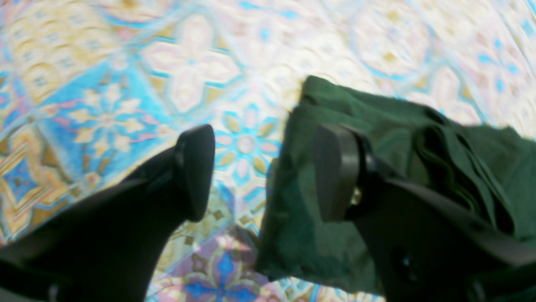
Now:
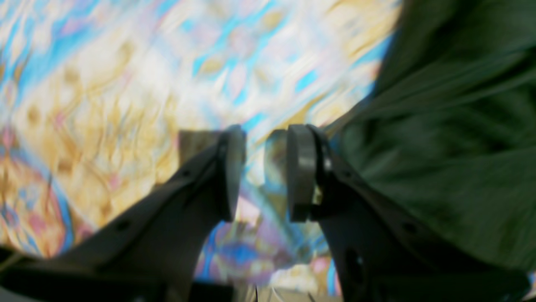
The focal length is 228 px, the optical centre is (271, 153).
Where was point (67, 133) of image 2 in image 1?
hidden
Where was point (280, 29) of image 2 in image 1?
[268, 140]
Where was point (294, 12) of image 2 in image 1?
[276, 130]
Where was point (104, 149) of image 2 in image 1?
hidden
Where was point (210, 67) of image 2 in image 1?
[225, 164]
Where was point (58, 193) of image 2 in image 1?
hidden
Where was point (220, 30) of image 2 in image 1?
[232, 142]
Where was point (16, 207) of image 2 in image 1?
hidden
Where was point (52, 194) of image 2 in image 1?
hidden
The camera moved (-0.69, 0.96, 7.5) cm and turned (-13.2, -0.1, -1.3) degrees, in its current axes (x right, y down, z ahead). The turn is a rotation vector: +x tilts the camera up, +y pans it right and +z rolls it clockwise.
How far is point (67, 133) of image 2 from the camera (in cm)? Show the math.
Same point in image 1: hidden, so can't triangulate
Depth by eye ≈ 12.7 cm
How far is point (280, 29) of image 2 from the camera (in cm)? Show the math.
Same point in image 1: (268, 140)
Lens distortion: small
Without the rotation = (268, 140) rotated by (13.2, 0.1, 1.3) degrees = (269, 86)
Parallax in y = 86 − 29 = 57 px
Pixels from centre = 86 − 153 = -67 px
Depth = (focal length × move down − pixels from centre × move ahead) / parallax = (228 × 0.96 − (-67) × 7.5) / 57 = (218.88 − (-502.5)) / 57 = 721.38 / 57 = 12.7 cm
